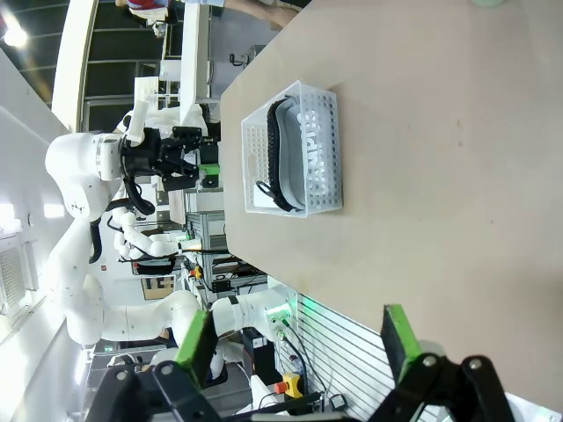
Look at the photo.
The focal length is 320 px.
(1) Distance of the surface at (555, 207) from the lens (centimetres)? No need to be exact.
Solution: 21 centimetres.
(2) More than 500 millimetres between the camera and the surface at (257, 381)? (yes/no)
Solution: Yes.
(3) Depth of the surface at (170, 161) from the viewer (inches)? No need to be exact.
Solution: 22 inches.
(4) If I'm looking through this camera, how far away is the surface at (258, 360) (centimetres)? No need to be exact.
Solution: 208 centimetres.
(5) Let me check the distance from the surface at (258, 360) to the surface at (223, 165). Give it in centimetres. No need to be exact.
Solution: 152 centimetres.
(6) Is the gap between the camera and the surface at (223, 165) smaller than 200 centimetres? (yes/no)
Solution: Yes.
